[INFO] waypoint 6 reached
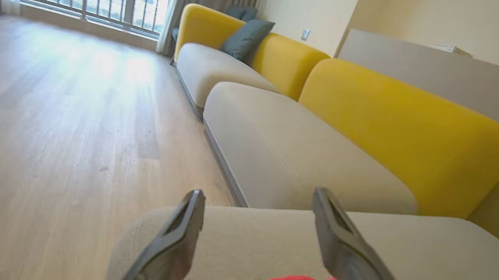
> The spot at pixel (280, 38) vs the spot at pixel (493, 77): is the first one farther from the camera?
yes
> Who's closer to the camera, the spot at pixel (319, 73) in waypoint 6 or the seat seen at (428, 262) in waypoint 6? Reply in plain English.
Of the spot at pixel (319, 73) in waypoint 6 and the seat seen at (428, 262) in waypoint 6, the lower depth value goes to the seat seen at (428, 262) in waypoint 6.
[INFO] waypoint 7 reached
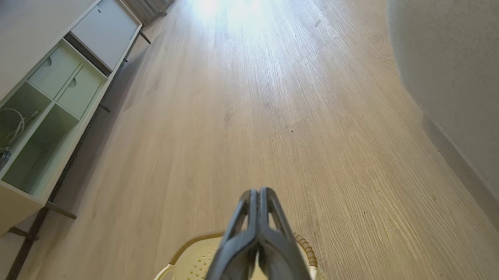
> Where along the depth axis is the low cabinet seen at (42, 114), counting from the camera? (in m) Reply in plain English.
Measured from the camera, the low cabinet seen at (42, 114) is 1.34 metres away.
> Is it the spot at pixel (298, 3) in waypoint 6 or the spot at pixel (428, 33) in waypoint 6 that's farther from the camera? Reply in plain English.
Looking at the spot at pixel (298, 3) in waypoint 6 and the spot at pixel (428, 33) in waypoint 6, the one further back is the spot at pixel (298, 3) in waypoint 6.
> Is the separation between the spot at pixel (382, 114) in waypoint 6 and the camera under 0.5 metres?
no
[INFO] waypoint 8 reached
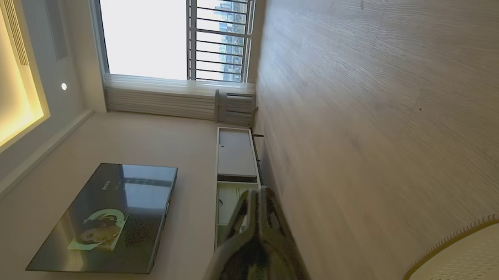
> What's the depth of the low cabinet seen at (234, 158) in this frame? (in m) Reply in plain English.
The depth of the low cabinet seen at (234, 158) is 2.41 metres.
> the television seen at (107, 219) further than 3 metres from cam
no
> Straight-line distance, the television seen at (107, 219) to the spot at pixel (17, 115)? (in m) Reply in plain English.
distance from the television seen at (107, 219) to the spot at pixel (17, 115) is roughly 1.82 metres
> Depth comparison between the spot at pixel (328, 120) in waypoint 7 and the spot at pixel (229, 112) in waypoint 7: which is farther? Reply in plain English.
Of the spot at pixel (328, 120) in waypoint 7 and the spot at pixel (229, 112) in waypoint 7, the more remote from the camera is the spot at pixel (229, 112) in waypoint 7.
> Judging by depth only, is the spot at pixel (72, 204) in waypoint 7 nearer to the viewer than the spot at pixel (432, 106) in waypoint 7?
no
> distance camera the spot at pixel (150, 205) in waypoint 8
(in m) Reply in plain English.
From where the picture was taken, the spot at pixel (150, 205) in waypoint 8 is about 2.21 metres away.
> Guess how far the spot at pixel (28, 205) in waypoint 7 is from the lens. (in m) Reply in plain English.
The range from the camera to the spot at pixel (28, 205) in waypoint 7 is 1.10 metres.
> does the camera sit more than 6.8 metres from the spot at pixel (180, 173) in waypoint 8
no
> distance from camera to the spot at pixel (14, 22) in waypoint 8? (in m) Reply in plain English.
Along the camera's viewing axis, the spot at pixel (14, 22) in waypoint 8 is 2.76 metres out.
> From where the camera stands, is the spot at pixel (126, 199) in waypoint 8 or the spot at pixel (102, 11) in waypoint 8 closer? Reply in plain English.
Measured from the camera, the closer of the spot at pixel (126, 199) in waypoint 8 and the spot at pixel (102, 11) in waypoint 8 is the spot at pixel (126, 199) in waypoint 8.
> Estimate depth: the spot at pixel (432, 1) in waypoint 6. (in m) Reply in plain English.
Seen from the camera, the spot at pixel (432, 1) in waypoint 6 lies at a depth of 1.85 metres.
